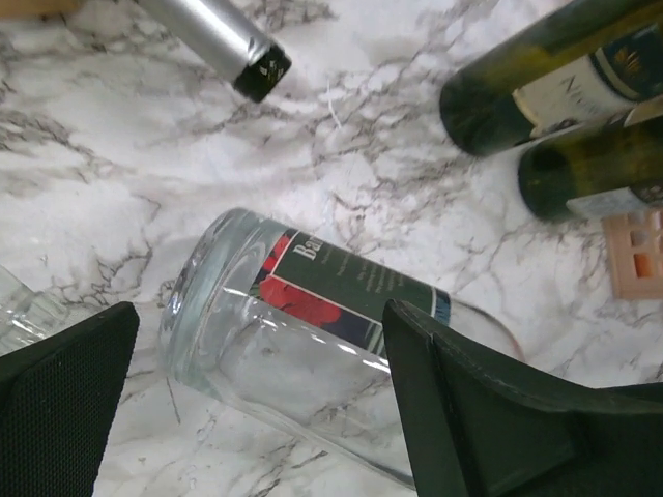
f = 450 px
Suppose the picture is rotated 270 degrees counterclockwise. Is the green wine bottle seen at 632,163 then in the bottom or top half? bottom
If a wipe transition reveals the image starting from the left edge, is the gripper revealed after or before the green wine bottle seen at 632,163? before
Within the frame, could more equal-width items be lined up side by side to the left of the wooden wine rack seen at 662,240 than to its right? yes
